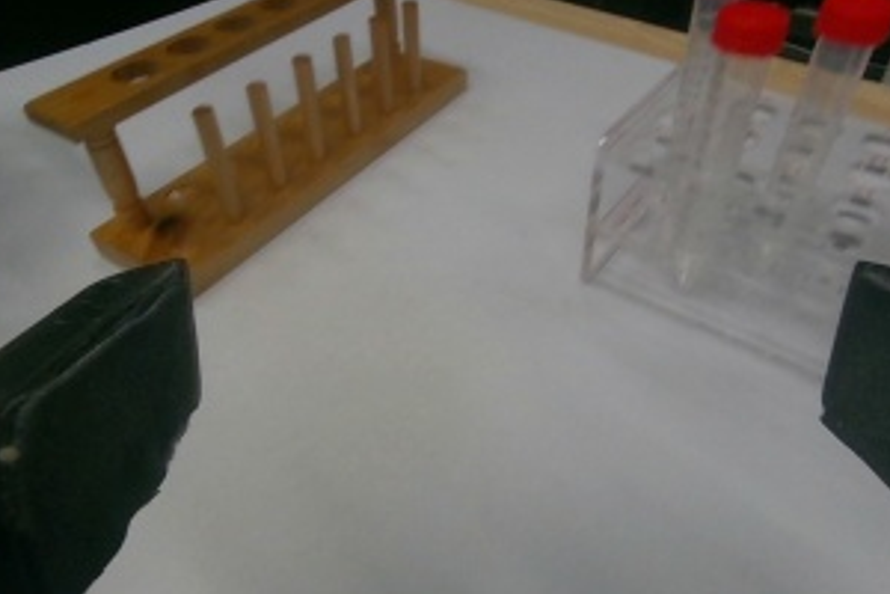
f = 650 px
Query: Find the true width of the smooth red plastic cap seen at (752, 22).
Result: about 0.8in
